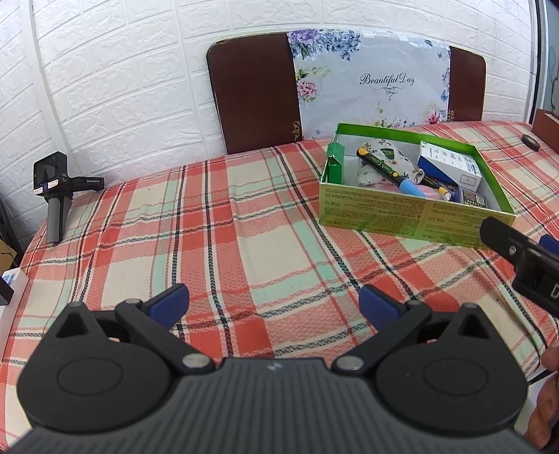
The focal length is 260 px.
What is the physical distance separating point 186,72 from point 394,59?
464mm

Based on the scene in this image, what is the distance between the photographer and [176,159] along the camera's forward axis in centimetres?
54.3

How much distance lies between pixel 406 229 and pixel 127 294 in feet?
1.182

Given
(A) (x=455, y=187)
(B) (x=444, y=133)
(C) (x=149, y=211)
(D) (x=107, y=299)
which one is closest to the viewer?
(D) (x=107, y=299)

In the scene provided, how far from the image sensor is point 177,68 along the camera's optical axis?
1.387 feet

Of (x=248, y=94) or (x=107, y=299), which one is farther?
(x=248, y=94)

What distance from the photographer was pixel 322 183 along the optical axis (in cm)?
29.8

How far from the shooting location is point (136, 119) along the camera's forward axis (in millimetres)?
462

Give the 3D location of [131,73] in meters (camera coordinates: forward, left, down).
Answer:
(0.399, 0.281, -0.305)

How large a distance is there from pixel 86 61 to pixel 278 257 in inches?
21.07

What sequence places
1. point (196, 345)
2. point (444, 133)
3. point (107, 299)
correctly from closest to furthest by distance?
1. point (196, 345)
2. point (107, 299)
3. point (444, 133)

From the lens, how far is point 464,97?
1.837 feet

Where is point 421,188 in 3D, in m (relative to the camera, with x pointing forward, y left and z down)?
(0.310, -0.202, -0.051)

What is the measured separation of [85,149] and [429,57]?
0.867 metres

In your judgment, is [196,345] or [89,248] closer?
[196,345]

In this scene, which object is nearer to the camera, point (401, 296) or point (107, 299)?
point (401, 296)

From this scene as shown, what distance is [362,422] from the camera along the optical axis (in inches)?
1.54

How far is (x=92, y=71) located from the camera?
36.5 centimetres

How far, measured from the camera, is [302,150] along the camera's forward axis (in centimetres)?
51.0

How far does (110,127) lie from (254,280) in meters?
0.456

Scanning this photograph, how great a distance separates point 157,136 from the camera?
500 mm

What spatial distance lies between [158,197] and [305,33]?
0.432 m

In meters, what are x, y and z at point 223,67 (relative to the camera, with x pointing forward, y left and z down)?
(0.434, 0.095, -0.307)
